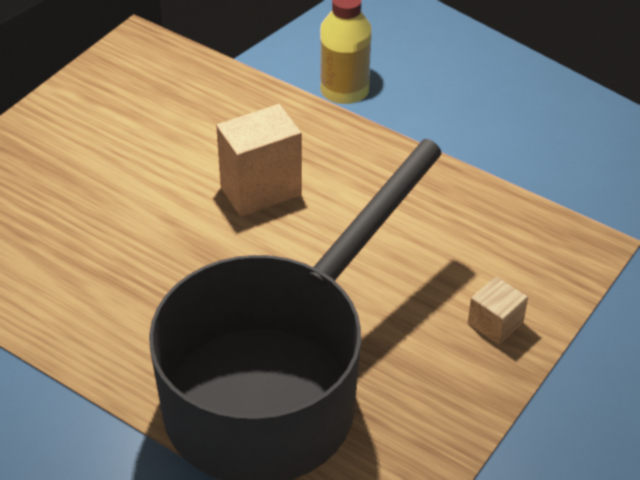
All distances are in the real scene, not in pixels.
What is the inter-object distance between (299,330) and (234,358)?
0.206 feet

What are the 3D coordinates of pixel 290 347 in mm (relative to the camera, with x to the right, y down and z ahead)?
(-26, 95, 1139)

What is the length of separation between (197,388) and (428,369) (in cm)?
20.2

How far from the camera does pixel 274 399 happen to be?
1.100m

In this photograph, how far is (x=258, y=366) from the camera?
3.689 feet

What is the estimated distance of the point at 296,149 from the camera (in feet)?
4.037

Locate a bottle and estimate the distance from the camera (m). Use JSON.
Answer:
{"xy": [345, 53], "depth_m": 1.329}

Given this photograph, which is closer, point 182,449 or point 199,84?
point 182,449

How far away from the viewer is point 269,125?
4.018ft

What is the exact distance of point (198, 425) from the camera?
1.002 m

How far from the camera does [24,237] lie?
123.6 centimetres

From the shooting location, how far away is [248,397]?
110.1 cm

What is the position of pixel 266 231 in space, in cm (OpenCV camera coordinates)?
(-5.2, -0.8, 124.4)

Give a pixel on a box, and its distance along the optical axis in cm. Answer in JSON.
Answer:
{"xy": [260, 159], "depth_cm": 121.6}

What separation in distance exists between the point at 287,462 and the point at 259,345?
143 mm

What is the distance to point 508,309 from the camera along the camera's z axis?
1129 mm

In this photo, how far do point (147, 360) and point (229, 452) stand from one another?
0.515 ft

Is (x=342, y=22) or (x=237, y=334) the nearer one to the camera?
(x=237, y=334)

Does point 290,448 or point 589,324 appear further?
point 589,324
